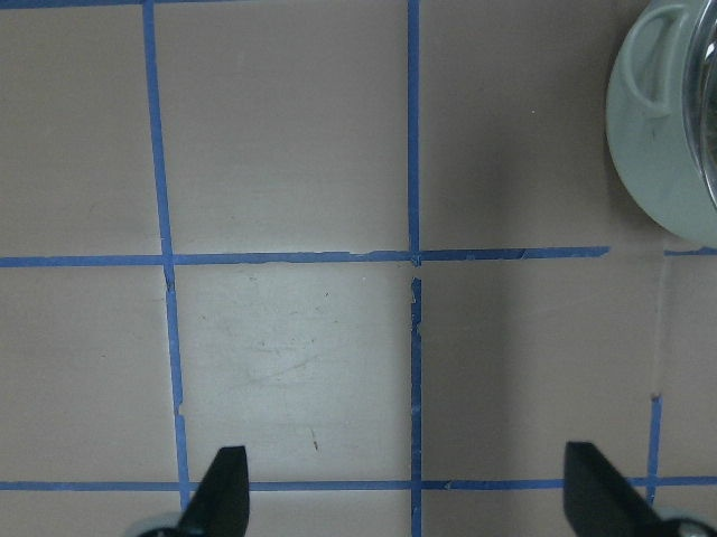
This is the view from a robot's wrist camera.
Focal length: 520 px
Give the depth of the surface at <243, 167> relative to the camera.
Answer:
The depth is 0.484m.
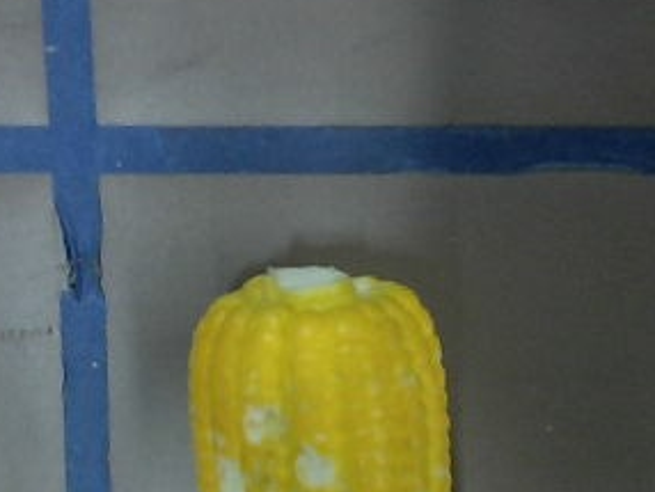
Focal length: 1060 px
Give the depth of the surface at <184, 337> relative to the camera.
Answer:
The depth is 0.226m.
